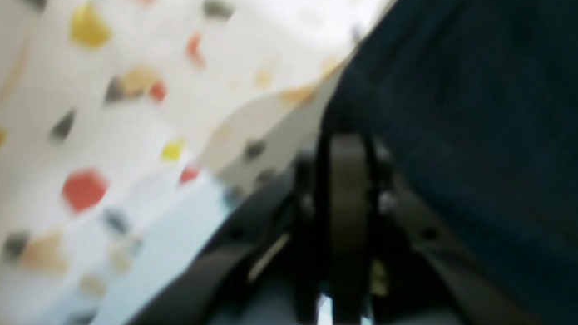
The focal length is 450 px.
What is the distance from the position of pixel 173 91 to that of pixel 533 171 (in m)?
0.147

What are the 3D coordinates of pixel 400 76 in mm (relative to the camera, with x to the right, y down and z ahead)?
(43, -32, 171)

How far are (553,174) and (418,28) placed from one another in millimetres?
87

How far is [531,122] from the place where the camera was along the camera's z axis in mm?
182

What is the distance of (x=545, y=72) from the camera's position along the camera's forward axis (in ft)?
0.598

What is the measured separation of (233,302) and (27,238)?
4.18 inches

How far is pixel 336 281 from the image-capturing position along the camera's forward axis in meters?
0.099

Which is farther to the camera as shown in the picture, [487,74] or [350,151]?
[487,74]

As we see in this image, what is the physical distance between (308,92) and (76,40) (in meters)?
0.076

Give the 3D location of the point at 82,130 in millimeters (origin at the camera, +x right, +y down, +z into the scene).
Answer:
(-65, -10, 154)

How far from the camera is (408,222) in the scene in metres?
0.088

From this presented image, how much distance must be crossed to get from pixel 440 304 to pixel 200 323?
38mm

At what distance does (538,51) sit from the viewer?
182mm

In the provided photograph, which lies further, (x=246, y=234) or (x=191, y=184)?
(x=191, y=184)

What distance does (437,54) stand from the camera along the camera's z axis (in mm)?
174

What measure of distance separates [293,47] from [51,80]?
0.257 ft

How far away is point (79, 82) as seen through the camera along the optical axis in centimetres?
15.4

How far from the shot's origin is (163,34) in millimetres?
158

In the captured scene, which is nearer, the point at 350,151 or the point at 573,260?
the point at 350,151

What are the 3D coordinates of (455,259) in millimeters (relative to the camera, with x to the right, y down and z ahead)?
(29, 17, 76)

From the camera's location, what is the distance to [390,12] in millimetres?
170
